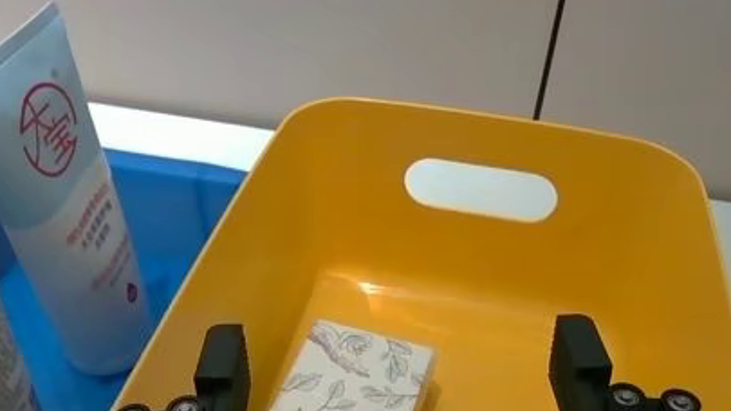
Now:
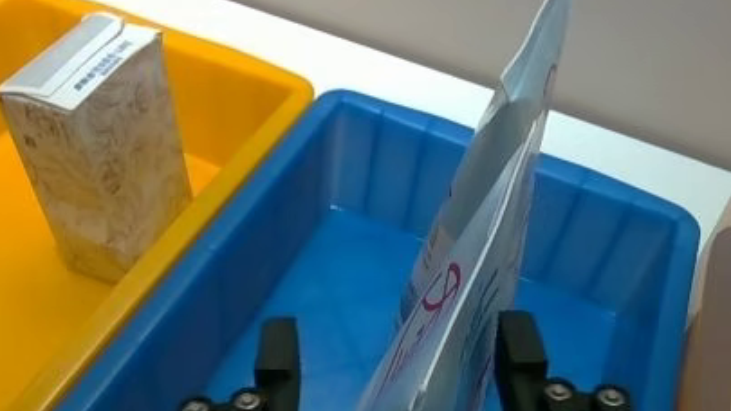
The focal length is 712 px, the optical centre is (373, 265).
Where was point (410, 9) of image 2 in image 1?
[119, 66]
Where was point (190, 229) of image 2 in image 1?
out of view
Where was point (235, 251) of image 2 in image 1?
out of view
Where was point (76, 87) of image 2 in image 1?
out of view
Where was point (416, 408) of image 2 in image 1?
out of view
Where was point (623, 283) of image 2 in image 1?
hidden
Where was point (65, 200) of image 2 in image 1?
out of view
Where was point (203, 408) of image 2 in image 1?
on the gripper
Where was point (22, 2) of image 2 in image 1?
out of view
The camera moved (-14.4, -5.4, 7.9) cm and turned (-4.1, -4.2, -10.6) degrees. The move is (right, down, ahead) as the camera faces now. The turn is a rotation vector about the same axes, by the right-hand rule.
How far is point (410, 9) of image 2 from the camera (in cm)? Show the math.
Match in image 1: (119, 66)
Lens distortion: small
Without the rotation = (119, 66) rotated by (4.1, 4.2, 10.6) degrees = (216, -24)
Parallax in x = 216 - 410 = -194 px
Pixels from centre = 216 - 373 = -157 px
Depth = (focal length * move right - pixels from centre * move ahead) / parallax = (712 * (-14.4) - (-157) * 7.9) / (-194) = (-10252.8 - (-1240.3)) / (-194) = -9012.5 / (-194) = 46.5 cm
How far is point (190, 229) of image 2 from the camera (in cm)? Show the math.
Match in image 1: out of view, so can't triangulate
Depth by eye ≈ 25.9 cm
